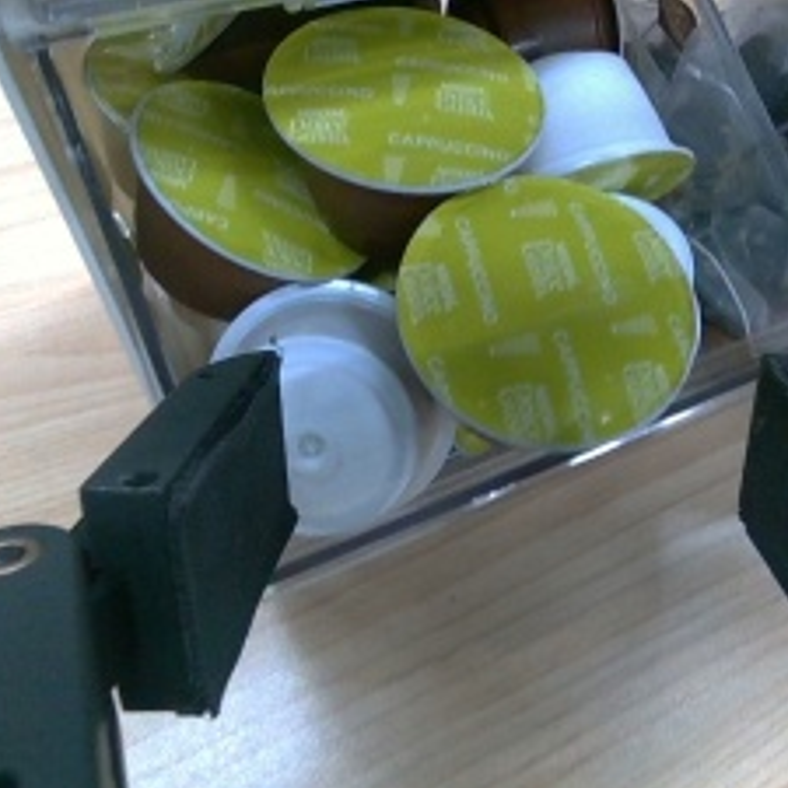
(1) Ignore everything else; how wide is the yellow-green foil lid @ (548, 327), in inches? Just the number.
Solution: 2.1
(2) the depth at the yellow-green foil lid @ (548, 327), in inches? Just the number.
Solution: 5.1
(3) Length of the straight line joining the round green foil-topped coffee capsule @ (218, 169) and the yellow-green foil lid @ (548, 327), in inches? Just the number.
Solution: 2.9
